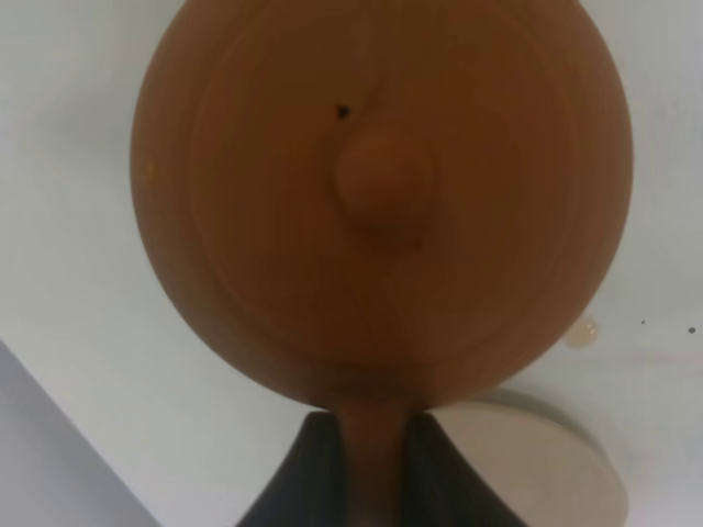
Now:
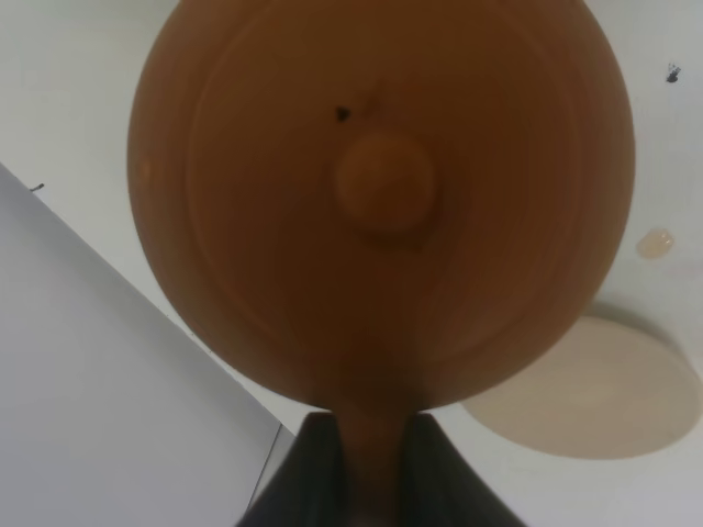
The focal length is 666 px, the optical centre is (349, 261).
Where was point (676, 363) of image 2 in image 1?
[595, 468]
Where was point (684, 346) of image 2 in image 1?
[603, 449]
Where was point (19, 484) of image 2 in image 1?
out of view
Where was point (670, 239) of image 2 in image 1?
[595, 326]
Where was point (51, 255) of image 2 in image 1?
out of view
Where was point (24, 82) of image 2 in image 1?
out of view
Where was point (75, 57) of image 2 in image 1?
out of view
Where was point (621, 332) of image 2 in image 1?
[540, 428]
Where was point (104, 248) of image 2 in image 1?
out of view
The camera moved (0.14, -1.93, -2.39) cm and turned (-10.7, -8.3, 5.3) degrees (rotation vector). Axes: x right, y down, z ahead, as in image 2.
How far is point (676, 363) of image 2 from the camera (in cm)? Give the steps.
In image 1: (595, 468)
Lens distortion: small
With the camera's turn undone = (595, 468) rotated by (10.7, 8.3, -5.3) degrees = (713, 318)
Parallax in y = 318 - 363 = -45 px
Pixels from centre = 318 - 261 = 57 px
Depth = (focal length * move down - pixels from centre * move ahead) / parallax = (666 * (-1.93) - 57 * (-2.39)) / (-45) = (-1285.38 - (-136.23)) / (-45) = -1149.15 / (-45) = 25.5 cm
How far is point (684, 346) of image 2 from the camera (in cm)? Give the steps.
In image 1: (603, 449)
Lens distortion: small
With the camera's turn undone = (603, 449) rotated by (10.7, 8.3, -5.3) degrees = (722, 299)
Parallax in y = 299 - 346 = -47 px
Pixels from centre = 299 - 261 = 38 px
Depth = (focal length * move down - pixels from centre * move ahead) / parallax = (666 * (-1.93) - 38 * (-2.39)) / (-47) = (-1285.38 - (-90.82)) / (-47) = -1194.56 / (-47) = 25.4 cm
